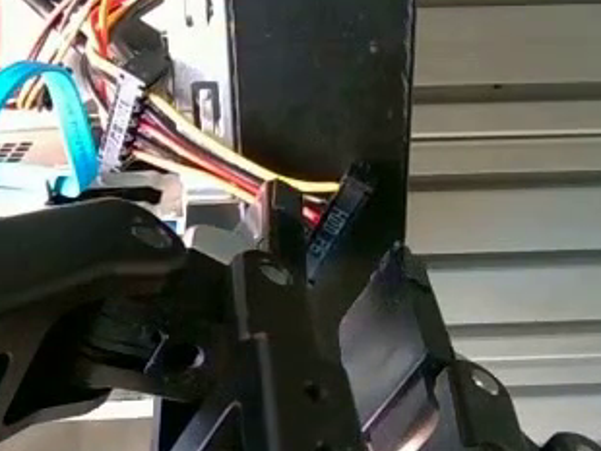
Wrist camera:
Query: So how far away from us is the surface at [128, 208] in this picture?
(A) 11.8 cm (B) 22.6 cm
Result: A
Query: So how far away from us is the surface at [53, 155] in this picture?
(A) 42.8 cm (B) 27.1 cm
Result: B
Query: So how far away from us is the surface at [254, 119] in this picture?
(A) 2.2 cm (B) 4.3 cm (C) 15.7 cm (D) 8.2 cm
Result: C
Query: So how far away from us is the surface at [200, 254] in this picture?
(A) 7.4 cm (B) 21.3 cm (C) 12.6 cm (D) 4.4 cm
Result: C
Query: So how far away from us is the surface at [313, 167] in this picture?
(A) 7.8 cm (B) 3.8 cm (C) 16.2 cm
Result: C
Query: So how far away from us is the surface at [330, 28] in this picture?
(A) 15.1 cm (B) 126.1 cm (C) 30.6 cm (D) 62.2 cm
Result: A
